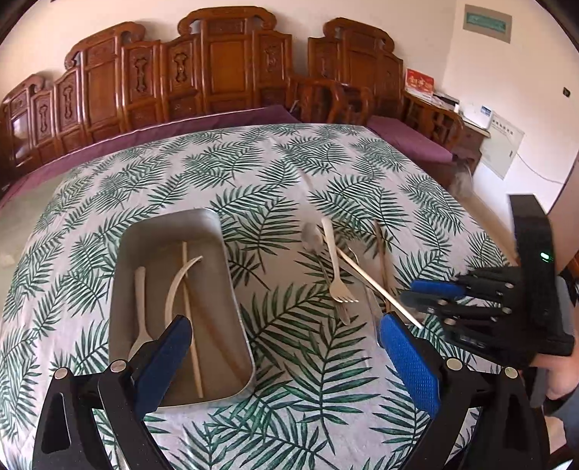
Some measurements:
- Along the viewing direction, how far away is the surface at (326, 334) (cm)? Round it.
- approx. 22 centimetres
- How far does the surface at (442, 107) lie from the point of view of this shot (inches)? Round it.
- approx. 42 inches
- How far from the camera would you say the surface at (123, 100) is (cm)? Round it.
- approx. 86 centimetres
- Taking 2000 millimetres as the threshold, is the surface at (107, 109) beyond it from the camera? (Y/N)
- N
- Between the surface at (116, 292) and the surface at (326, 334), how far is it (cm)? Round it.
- approx. 22 centimetres
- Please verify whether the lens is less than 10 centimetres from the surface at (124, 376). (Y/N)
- Y
